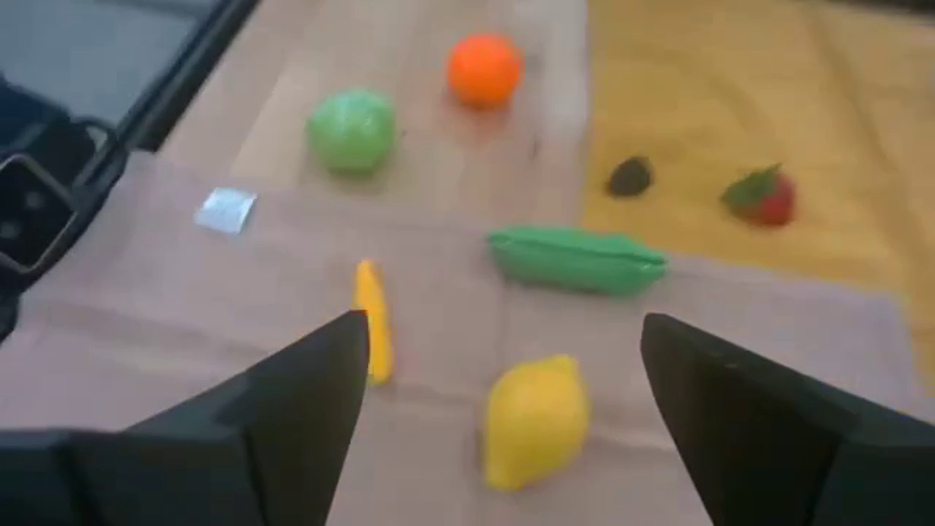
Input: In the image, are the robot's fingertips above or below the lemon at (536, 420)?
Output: The robot's fingertips appear above the lemon at (536, 420) in the image.
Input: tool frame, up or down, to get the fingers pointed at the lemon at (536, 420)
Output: Move the gripper down.
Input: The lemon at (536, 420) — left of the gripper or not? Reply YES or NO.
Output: NO
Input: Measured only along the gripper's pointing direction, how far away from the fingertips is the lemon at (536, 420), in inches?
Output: The lemon at (536, 420): 2.4 in.
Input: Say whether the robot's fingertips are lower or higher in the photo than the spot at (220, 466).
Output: The robot's fingertips are higher in the photo.
